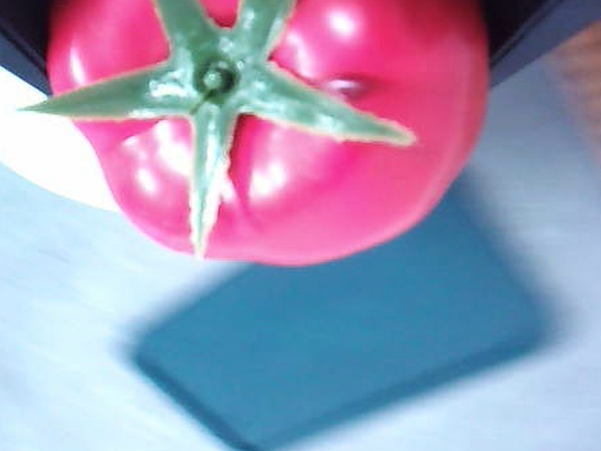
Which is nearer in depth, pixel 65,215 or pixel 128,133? pixel 128,133
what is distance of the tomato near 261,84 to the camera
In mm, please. 98 millimeters
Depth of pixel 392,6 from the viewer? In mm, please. 95 millimeters
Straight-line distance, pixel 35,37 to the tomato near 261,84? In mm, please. 37 millimeters
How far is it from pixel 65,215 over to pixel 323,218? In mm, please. 315 millimeters
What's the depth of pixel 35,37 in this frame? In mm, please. 98 millimeters
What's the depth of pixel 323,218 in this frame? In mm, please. 110 millimeters
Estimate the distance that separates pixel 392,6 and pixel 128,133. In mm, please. 50 millimeters
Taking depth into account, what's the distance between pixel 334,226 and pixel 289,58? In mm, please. 31 millimeters
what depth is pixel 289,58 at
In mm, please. 98 millimeters
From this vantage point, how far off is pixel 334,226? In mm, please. 112 millimeters
